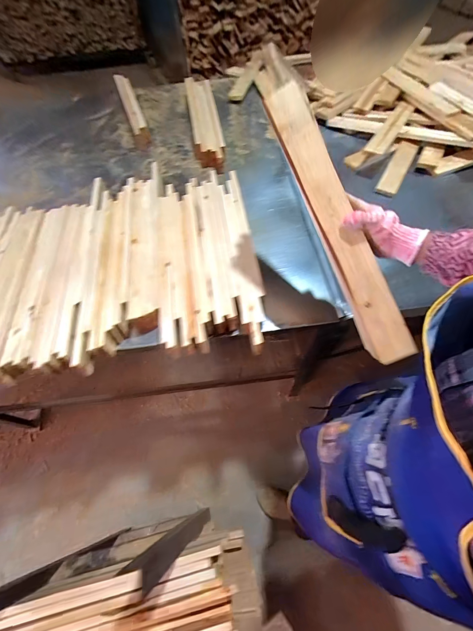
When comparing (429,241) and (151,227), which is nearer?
(429,241)

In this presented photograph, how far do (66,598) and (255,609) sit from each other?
53.3cm

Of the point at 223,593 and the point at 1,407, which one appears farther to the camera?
the point at 1,407

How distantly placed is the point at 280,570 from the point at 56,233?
51.23 inches

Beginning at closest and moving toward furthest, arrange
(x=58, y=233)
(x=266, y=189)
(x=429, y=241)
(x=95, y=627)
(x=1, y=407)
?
(x=429, y=241), (x=95, y=627), (x=58, y=233), (x=266, y=189), (x=1, y=407)

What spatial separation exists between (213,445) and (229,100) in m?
1.52

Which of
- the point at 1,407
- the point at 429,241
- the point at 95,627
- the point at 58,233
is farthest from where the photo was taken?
the point at 1,407

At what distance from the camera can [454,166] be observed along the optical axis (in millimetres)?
939

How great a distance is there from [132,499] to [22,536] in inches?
16.21

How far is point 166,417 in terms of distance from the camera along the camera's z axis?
1.23 m

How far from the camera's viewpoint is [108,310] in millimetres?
627

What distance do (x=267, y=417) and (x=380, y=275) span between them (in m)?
0.92

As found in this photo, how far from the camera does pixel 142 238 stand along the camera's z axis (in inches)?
28.93

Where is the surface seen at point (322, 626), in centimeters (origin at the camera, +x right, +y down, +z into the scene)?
(27.5, 99.7, 89.9)

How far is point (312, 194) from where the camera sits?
47.6cm

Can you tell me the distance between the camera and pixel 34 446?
1.19 meters

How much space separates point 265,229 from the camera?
803mm

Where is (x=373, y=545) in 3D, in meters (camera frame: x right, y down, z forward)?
(0.176, 0.294, 0.358)

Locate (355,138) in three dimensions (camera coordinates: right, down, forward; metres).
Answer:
(0.471, -0.699, 1.109)

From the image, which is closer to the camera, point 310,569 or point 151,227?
point 151,227

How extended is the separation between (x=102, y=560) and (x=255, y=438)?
0.67 m

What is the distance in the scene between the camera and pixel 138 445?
1.16 m

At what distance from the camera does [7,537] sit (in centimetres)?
105.7
